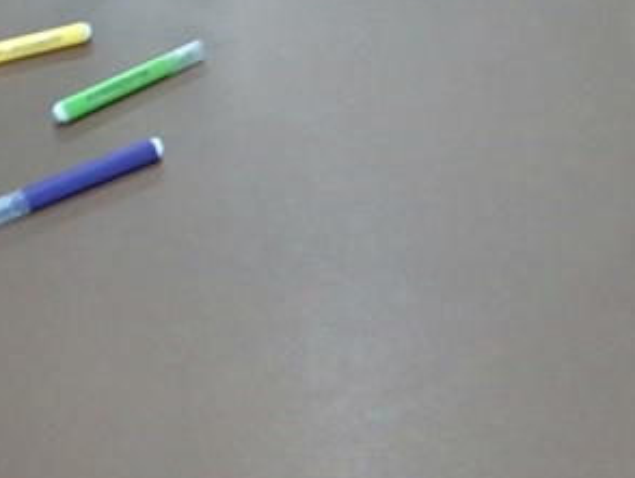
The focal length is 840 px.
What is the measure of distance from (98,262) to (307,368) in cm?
14.6

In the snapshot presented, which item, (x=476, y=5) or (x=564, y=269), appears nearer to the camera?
(x=564, y=269)

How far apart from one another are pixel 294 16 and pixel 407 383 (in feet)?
1.315

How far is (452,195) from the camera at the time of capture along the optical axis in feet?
1.730

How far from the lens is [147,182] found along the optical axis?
0.539 metres

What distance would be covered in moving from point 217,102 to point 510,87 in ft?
0.705

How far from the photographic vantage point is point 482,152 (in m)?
0.561

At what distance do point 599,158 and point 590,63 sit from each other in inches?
4.93

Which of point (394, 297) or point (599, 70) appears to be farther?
point (599, 70)

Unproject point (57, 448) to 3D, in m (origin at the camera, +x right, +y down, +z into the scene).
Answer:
(-0.122, 0.099, 0.383)

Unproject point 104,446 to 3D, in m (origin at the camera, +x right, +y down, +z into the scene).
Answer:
(-0.100, 0.098, 0.384)

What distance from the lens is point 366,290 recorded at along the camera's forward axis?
0.463 m

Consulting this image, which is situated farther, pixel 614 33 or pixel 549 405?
pixel 614 33

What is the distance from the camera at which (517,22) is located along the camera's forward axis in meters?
0.700

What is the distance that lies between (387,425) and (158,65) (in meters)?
0.356

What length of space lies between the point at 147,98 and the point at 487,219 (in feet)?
0.877

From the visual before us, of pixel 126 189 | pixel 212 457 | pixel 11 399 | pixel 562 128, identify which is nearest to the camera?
pixel 212 457

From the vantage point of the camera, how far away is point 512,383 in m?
0.414

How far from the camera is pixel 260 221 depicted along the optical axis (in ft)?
1.667

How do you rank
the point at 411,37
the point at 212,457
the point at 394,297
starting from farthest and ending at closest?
the point at 411,37, the point at 394,297, the point at 212,457

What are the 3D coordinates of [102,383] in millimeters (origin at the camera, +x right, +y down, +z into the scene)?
(-108, 73, 413)

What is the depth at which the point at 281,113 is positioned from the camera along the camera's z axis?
59.9cm

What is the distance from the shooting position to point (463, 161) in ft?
1.815
